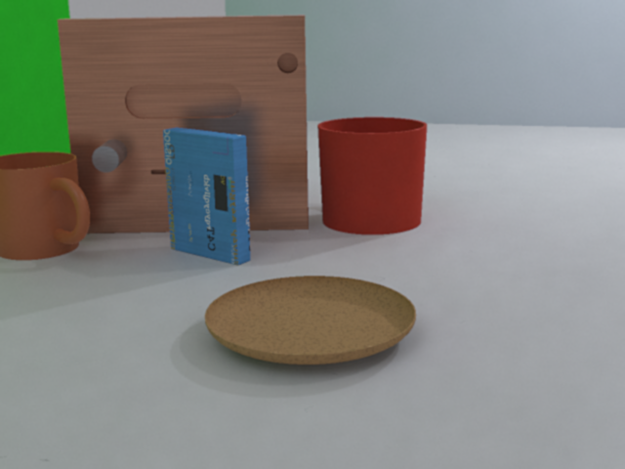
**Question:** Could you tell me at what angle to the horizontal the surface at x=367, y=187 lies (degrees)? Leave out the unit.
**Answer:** 88

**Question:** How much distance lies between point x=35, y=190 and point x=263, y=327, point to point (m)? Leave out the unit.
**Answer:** 0.250

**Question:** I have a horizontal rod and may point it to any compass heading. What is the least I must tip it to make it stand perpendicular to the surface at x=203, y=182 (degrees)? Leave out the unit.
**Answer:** 0

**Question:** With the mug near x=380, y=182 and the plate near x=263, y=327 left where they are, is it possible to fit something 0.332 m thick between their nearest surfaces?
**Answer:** no

